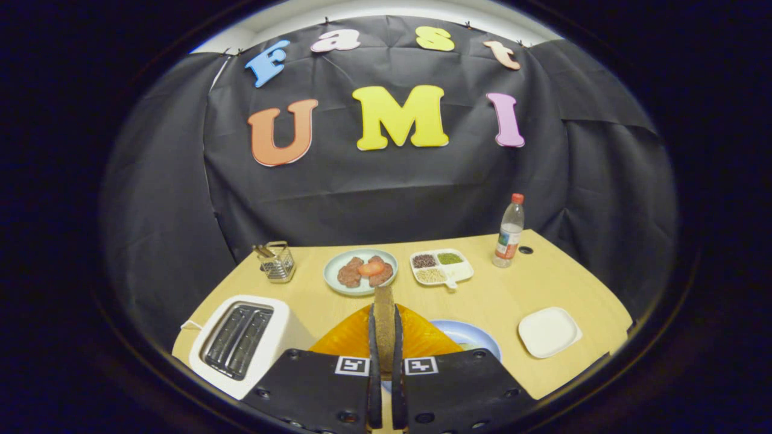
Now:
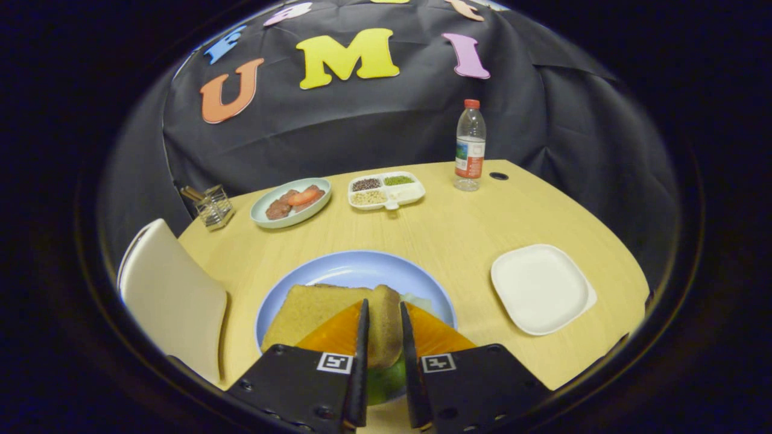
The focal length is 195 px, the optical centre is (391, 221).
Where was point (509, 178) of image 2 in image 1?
[534, 251]
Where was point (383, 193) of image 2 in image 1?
[441, 271]
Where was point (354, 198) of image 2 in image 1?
[418, 275]
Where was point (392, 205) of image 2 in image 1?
[452, 284]
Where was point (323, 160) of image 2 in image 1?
[375, 224]
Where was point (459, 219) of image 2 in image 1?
[498, 292]
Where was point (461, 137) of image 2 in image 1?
[504, 227]
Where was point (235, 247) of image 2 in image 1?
[308, 306]
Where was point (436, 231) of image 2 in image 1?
[484, 303]
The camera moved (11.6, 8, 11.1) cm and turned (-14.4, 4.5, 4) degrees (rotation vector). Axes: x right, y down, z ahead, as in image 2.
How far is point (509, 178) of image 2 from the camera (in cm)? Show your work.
Same point in image 1: (534, 251)
Lens distortion: too large to triangulate
Depth by eye: about 46.9 cm
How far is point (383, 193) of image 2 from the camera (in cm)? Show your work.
Same point in image 1: (441, 271)
Lens distortion: too large to triangulate
Depth by eye: about 41.0 cm
